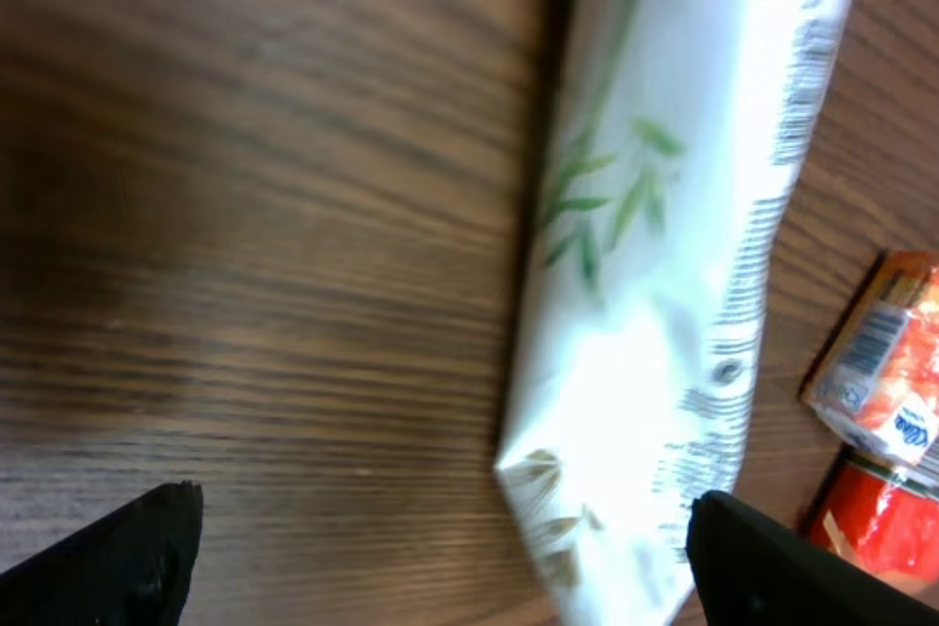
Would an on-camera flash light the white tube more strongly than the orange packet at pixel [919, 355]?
yes
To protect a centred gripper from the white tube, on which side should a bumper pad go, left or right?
right
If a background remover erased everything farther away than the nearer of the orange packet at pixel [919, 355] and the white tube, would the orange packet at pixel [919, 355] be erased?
yes
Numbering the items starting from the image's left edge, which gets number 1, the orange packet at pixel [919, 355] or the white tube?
the white tube
